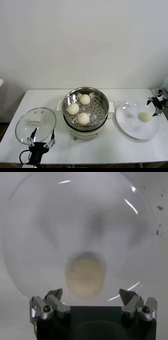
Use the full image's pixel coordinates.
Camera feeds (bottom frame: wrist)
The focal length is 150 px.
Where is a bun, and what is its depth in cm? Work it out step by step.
Position in the image: (85, 278)
Edge pixels: (85, 258), (85, 298)
Size in pixels = 298 - 258 = 40 px
True size ~ 8.8 cm
Distance from the camera = focal length * true size / size in pixels = 150 * 8.8 / 40 = 33.0 cm
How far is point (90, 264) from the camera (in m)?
0.325
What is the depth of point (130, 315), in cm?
14.2
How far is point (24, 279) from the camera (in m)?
0.311
